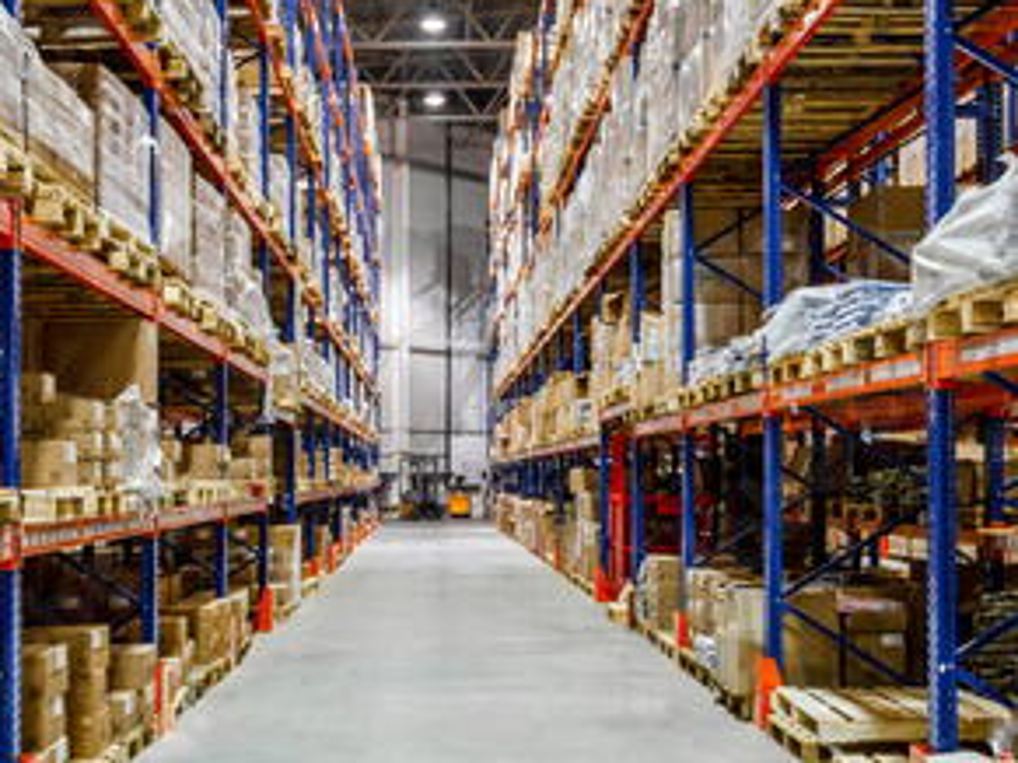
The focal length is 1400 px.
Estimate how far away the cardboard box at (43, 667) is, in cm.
516.2
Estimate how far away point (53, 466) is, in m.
5.37
